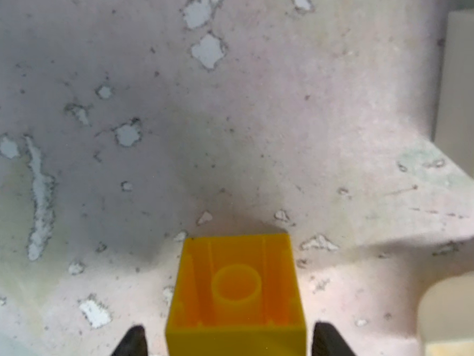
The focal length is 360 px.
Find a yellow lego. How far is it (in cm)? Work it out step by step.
Position in the image: (236, 322)
Opposite edges: (166, 329), (305, 329)
Span in pixels = 305 − 166 = 139 px
Real span ≈ 3.1 cm
Distance = focal length × real span ÷ span in pixels = 360 × 3.1 ÷ 139 = 8.0 cm
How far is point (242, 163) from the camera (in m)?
0.10
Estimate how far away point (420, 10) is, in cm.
8.1
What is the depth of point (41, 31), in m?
0.09
